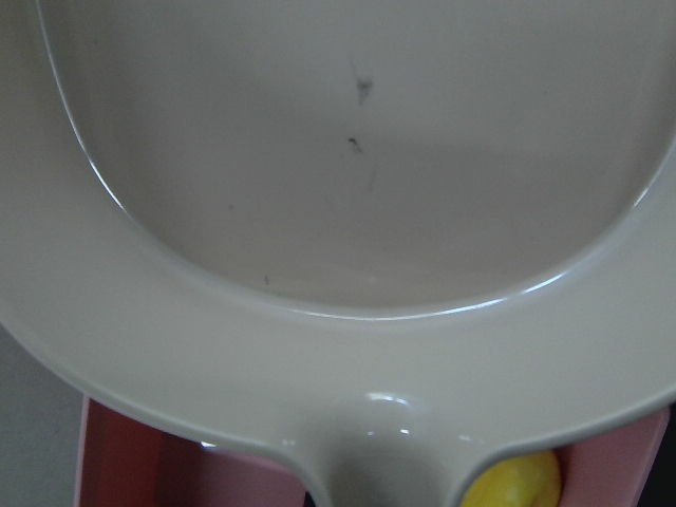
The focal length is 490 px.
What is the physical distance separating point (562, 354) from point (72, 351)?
0.12 metres

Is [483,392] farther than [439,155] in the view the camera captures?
No

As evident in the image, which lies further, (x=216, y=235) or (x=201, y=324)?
(x=216, y=235)

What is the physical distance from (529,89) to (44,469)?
47.5 centimetres

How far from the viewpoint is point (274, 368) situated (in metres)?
0.13

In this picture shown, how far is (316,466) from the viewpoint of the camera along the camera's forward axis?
103 millimetres

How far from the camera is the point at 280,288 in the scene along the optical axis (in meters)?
0.16

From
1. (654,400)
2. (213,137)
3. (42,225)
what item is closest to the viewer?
(654,400)

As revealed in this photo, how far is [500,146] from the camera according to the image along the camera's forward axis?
0.14 metres

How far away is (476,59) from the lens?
0.15 metres

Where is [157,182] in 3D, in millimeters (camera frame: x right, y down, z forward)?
(-61, -25, 165)

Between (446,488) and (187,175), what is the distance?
0.12 meters

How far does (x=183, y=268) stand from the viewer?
16.1cm

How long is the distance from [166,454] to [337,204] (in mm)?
334

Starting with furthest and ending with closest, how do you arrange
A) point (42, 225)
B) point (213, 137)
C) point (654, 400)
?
point (213, 137) → point (42, 225) → point (654, 400)

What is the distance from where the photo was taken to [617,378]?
11.5 cm

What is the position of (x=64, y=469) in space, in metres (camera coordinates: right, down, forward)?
(-0.235, 0.183, 0.420)

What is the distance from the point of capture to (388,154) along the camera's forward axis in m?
0.16

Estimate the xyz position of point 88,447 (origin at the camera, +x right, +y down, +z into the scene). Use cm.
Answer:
(-16.0, 12.2, 31.3)

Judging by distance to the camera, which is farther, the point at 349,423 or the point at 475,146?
the point at 475,146

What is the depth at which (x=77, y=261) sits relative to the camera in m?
0.14

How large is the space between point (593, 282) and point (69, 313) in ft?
0.48

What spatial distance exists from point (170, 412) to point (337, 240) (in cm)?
7.7
